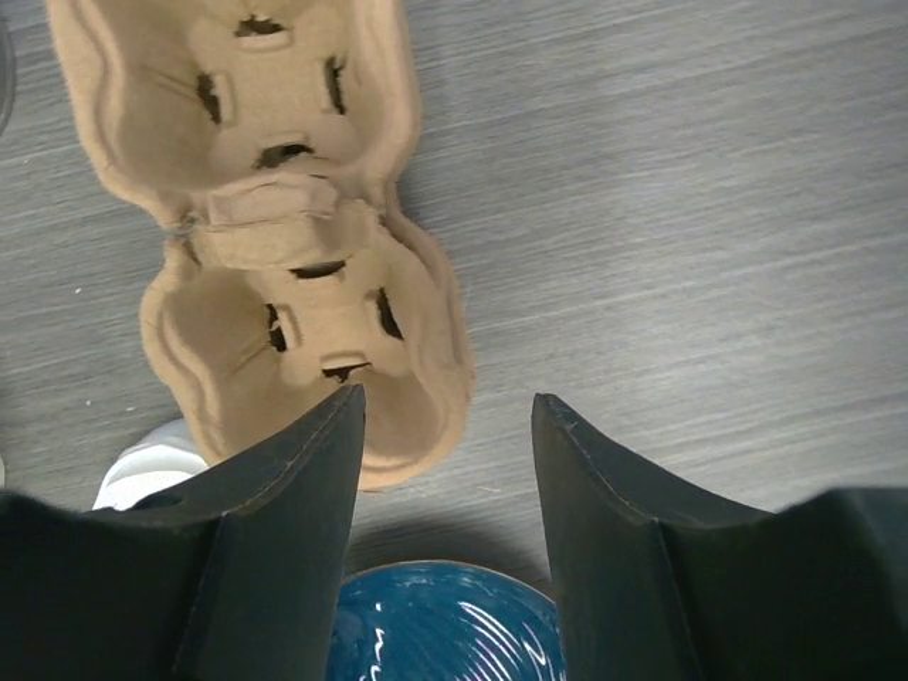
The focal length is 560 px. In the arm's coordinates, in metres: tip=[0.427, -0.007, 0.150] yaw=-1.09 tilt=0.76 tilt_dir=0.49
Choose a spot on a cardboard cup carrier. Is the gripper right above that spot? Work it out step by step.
Cardboard cup carrier: pixel (270, 213)
Spot straight below the gripper: (448, 378)
Offset right in the image ≈ -0.054 m
Offset up in the image ≈ 0.053 m
Image right, in the arm's axes = (cos(yaw), sin(yaw)) = (cos(-1.09), sin(-1.09)) = (0.462, -0.887)
Image up, in the arm's axes = (-sin(yaw), cos(yaw)) = (0.887, 0.462)
Move = offset right * image right + offset up * image up = -0.054 * (0.462, -0.887) + 0.053 * (0.887, 0.462) = (0.022, 0.072) m
Target = tip + move = (0.427, -0.007) + (0.022, 0.072) = (0.449, 0.065) m
Length of the move = sqrt(0.022^2 + 0.072^2) = 0.075 m
Lined up (within 0.02 m)? 0.075 >= 0.02, so no
